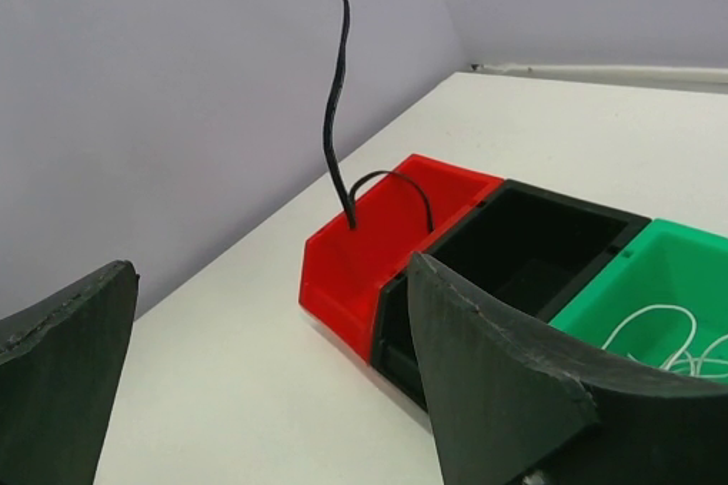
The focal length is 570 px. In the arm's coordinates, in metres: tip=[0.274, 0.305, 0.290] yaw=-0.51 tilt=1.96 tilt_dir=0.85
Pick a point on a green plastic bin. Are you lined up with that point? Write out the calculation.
Green plastic bin: pixel (675, 264)
Where the gripper would land if lowered straight down: below the picture
Offset right in the picture ≈ 0.165 m
Offset up in the picture ≈ 0.159 m
Picture right, in the arm's axes = (cos(yaw), sin(yaw)) = (cos(-0.51), sin(-0.51)) = (0.873, -0.488)
Picture up, in the arm's axes = (-sin(yaw), cos(yaw)) = (0.488, 0.873)
Move = offset right · picture right + offset up · picture up = 0.165 · (0.873, -0.488) + 0.159 · (0.488, 0.873) = (0.222, 0.058) m
Target = tip + move = (0.274, 0.305) + (0.222, 0.058) = (0.496, 0.363) m
Length of the move = √(0.222² + 0.058²) = 0.229 m
Lined up (within 0.02 m)? 0.229 ≥ 0.02, so no
